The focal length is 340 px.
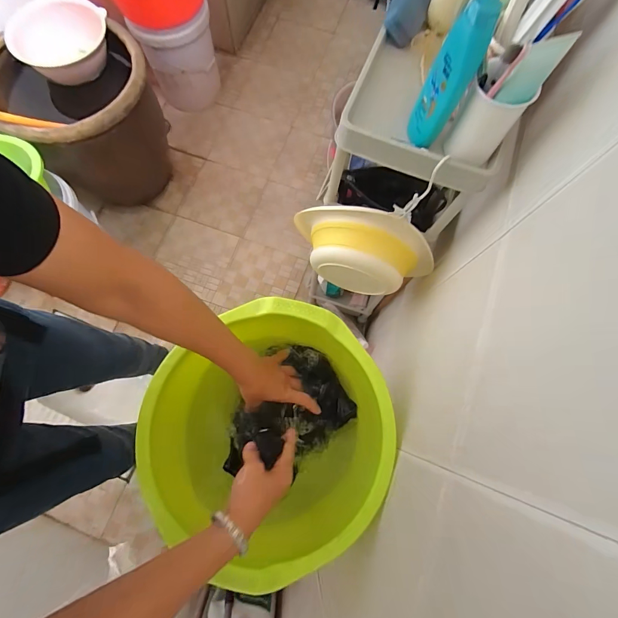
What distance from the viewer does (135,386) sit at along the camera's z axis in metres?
2.480

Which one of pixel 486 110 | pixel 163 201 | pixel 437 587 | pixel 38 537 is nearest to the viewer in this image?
pixel 486 110

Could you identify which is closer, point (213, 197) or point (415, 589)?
point (415, 589)

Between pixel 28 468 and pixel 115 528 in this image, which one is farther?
pixel 115 528

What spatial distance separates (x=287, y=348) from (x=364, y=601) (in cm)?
67.6

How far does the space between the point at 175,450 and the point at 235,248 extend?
1.045 m

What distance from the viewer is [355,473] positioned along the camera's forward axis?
685mm

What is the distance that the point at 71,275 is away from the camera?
304 millimetres

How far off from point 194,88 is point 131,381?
190.7 centimetres

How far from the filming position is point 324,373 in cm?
67.5

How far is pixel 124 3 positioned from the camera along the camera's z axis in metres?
1.216

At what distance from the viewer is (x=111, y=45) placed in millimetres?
1135

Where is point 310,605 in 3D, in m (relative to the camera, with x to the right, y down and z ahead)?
(0.001, 0.768, 0.863)

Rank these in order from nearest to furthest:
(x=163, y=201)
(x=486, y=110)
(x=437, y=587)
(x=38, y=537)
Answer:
(x=486, y=110), (x=437, y=587), (x=38, y=537), (x=163, y=201)

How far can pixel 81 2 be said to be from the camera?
3.299ft

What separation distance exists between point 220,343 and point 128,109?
949mm

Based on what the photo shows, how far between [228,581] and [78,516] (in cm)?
107.6

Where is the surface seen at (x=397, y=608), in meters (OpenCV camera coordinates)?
(0.209, 0.721, 0.809)

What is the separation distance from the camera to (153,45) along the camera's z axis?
136.2 cm

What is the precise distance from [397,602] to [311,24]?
2.499 meters

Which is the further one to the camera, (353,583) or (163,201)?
(163,201)

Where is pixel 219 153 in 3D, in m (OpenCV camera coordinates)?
(-0.457, -0.778, 1.681)

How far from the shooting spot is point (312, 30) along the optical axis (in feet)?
6.108
